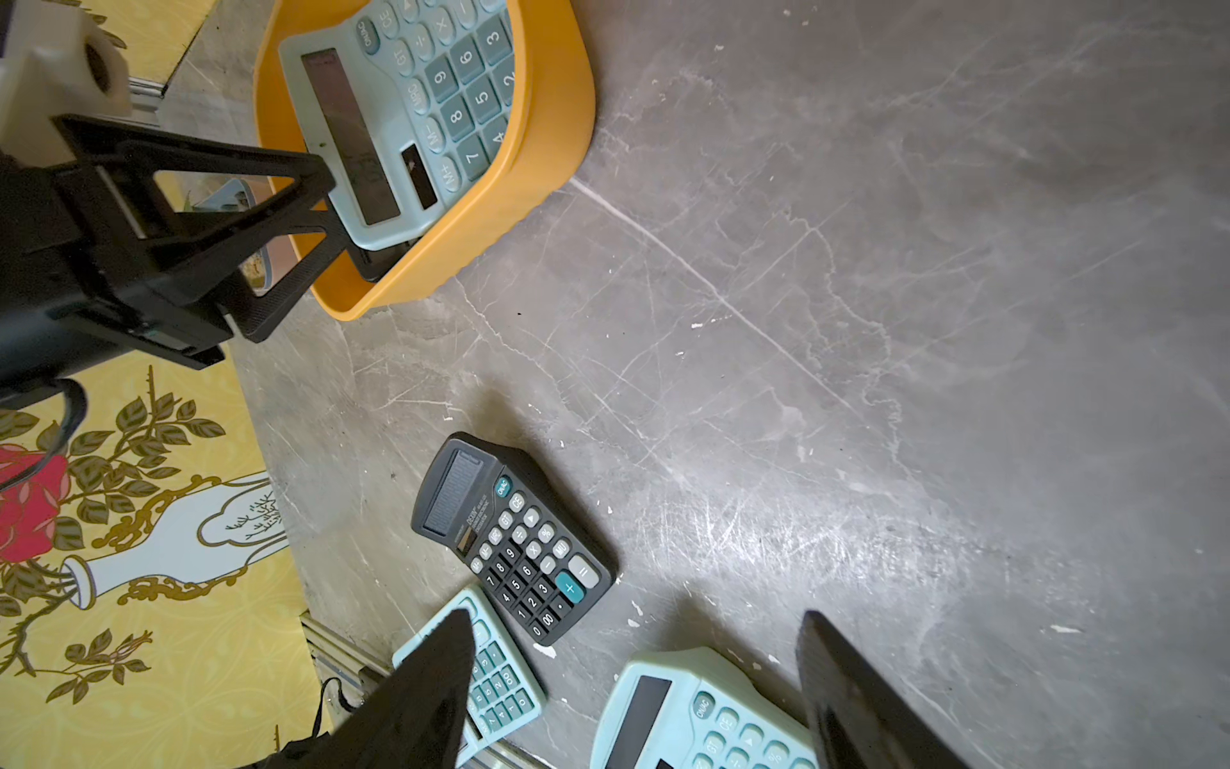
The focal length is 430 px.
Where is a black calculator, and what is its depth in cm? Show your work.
Pixel: (489, 508)
Endpoints: (434, 459), (592, 604)
Size in pixels = sqrt((592 - 434)**2 + (604 - 459)**2) = 214 px
Physical size ~ 14.8 cm
Distance from the camera = focal length * physical size / size in pixels = 430 * 14.8 / 214 = 29.7 cm
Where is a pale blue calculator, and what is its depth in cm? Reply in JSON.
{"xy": [685, 716], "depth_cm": 25.4}
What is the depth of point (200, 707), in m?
0.624
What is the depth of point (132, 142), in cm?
17.3
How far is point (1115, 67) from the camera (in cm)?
13.5
